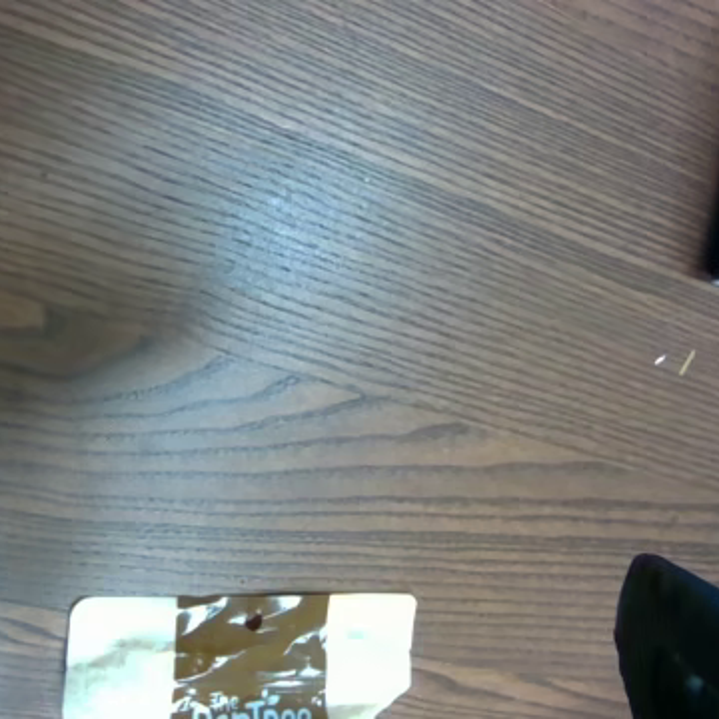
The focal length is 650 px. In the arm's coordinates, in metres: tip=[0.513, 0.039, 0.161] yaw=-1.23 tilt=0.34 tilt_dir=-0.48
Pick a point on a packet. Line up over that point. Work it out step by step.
Packet: pixel (244, 656)
Where the gripper would land: (155, 354)
Gap right in the image ~ 0.037 m
Gap up in the image ~ -0.142 m
Image right, in the arm's axes = (cos(yaw), sin(yaw)) = (cos(-1.23), sin(-1.23)) = (0.334, -0.942)
Image up, in the arm's axes = (-sin(yaw), cos(yaw)) = (0.942, 0.334)
Move = gap right * image right + gap up * image up = 0.037 * (0.334, -0.942) + (-0.142) * (0.942, 0.334) = (-0.121, -0.082) m
Target = tip + move = (0.513, 0.039) + (-0.121, -0.082) = (0.392, -0.043) m
Distance to move = sqrt((-0.121)**2 + (-0.082)**2) = 0.146 m
Lined up to begin with (within 0.02 m)? 0.146 >= 0.02, so no
